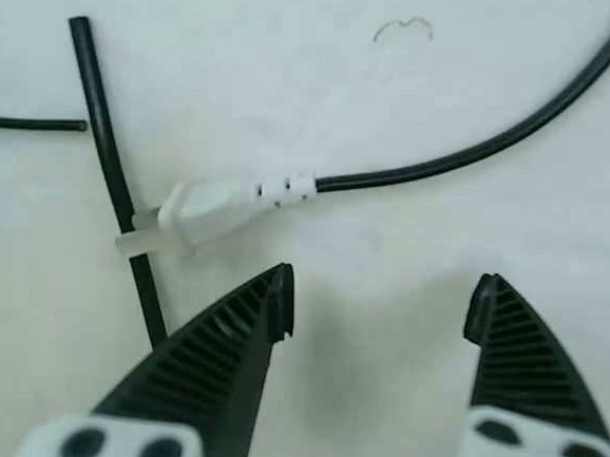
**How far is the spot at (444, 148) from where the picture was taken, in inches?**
It's roughly 5.2 in from the lens.

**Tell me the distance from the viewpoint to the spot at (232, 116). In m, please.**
0.142 m, roughly.

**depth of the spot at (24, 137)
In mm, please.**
The depth is 160 mm.

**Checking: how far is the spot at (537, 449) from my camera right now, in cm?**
Roughly 7.2 cm.

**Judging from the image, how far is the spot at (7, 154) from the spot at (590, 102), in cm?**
17.8 cm

